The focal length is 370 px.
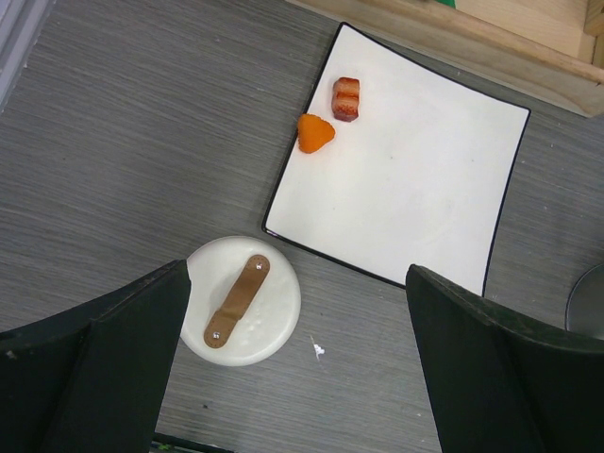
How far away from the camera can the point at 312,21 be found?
1.195 ft

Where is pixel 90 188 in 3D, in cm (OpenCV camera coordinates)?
(-18.1, -3.4, 31.2)

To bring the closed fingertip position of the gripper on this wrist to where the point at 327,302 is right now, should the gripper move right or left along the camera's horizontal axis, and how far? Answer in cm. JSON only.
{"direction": "right", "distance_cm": 2.5}

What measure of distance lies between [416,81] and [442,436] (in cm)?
33.5

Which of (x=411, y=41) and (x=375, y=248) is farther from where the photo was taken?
(x=411, y=41)

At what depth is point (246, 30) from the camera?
13.85 inches

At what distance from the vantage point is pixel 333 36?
366mm

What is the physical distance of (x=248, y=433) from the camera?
0.312m

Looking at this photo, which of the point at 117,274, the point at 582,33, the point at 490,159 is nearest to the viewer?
the point at 117,274

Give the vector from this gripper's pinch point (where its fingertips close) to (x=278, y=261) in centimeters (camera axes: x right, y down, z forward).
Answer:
(-1.7, 1.1, 16.0)

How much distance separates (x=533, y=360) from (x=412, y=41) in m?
0.373

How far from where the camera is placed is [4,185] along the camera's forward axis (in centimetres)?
30.1

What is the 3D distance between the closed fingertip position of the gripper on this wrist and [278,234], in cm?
16.5

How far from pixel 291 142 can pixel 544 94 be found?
282 mm

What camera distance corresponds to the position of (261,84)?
348 millimetres

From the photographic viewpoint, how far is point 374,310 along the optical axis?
1.124ft

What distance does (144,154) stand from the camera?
323 millimetres

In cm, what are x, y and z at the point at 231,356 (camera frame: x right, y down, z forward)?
(-5.6, 10.3, 29.5)

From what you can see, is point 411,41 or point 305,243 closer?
point 305,243

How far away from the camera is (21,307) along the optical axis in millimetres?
294

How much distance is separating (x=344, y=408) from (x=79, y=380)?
0.973ft

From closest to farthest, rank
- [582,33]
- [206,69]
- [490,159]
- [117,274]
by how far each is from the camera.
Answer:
[117,274], [206,69], [490,159], [582,33]

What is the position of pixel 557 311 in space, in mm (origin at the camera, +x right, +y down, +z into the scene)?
(262, 86, 375)

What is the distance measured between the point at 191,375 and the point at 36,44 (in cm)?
31.6

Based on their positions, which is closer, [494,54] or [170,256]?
[170,256]

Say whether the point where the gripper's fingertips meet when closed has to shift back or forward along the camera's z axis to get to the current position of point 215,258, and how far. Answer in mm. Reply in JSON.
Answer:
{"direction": "forward", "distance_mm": 151}

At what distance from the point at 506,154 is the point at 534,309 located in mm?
160
